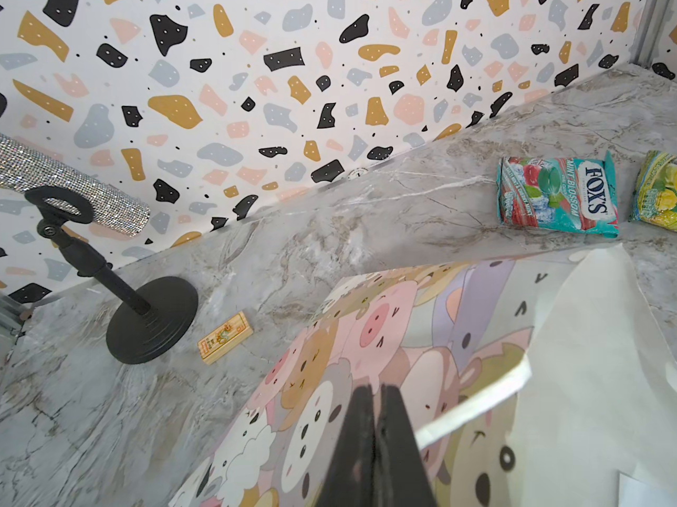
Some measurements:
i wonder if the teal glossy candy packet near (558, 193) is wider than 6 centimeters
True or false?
True.
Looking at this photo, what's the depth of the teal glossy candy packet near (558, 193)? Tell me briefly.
Close to 45.8 centimeters.
